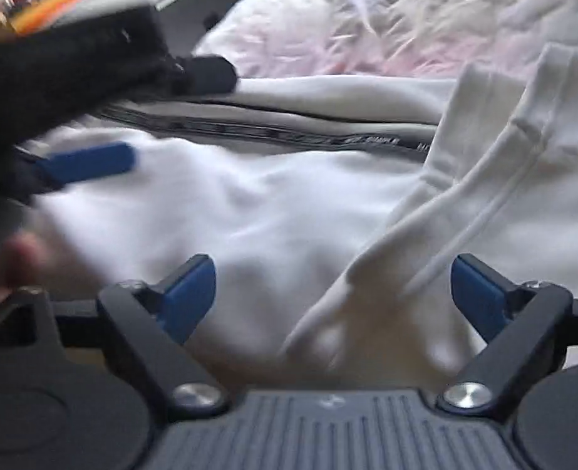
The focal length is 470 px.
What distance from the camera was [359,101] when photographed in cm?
31.4

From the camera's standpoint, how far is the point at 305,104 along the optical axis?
0.333 m

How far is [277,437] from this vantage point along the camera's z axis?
5.4 centimetres

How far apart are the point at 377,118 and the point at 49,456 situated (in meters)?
0.294

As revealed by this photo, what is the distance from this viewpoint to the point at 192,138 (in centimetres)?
38.4

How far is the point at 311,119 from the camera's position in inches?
12.74

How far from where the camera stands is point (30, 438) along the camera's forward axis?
50 mm

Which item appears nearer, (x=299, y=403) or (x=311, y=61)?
(x=299, y=403)

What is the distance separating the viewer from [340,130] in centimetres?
30.9

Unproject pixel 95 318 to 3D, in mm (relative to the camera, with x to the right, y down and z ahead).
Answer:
(-39, 18, 88)

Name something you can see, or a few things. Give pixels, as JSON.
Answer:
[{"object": "ribbed hem cuff", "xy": [489, 113]}]

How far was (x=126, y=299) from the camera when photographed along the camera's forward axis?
0.293ft

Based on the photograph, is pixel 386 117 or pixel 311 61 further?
pixel 311 61

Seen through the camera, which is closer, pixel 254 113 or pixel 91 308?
pixel 91 308

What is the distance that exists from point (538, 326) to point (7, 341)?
96 mm

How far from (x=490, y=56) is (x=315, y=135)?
16.7cm

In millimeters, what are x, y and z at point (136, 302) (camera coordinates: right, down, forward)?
(-30, 14, 89)

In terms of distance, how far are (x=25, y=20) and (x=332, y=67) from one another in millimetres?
1060
